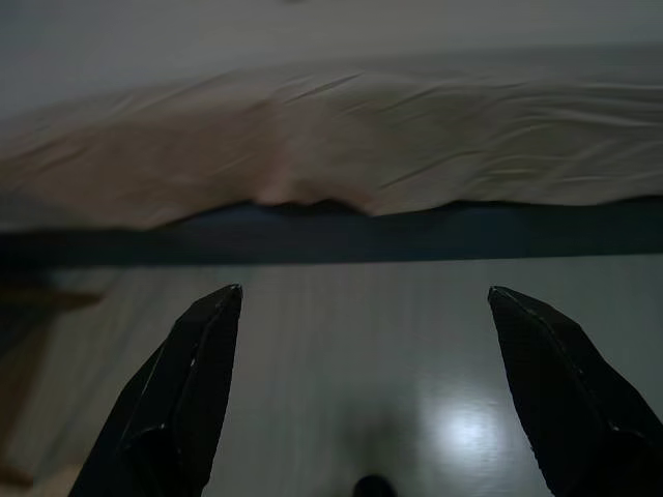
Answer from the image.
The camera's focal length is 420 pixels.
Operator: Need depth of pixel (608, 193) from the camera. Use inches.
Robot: About 19.8 in from the camera.
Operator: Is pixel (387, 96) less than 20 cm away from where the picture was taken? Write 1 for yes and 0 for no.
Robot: 0
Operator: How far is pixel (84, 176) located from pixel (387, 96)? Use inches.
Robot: About 18.0 in apart.
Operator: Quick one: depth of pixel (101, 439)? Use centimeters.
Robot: The camera is 6.4 cm from pixel (101, 439).
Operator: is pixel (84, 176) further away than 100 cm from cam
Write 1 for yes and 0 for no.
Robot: 0
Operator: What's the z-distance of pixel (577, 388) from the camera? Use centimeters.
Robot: It's roughly 7.4 cm from the lens.
